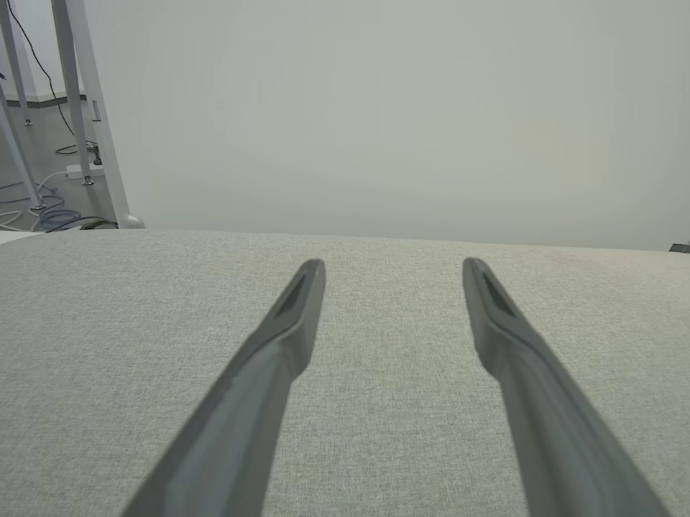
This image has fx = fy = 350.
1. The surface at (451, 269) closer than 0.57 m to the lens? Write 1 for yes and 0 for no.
1
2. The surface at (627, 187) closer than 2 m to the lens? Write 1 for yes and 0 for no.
1
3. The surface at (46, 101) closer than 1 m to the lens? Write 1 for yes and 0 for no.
0
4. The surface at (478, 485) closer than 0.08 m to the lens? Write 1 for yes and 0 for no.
0
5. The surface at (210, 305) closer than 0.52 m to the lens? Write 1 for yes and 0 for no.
1
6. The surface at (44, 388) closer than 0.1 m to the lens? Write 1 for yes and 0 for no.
0
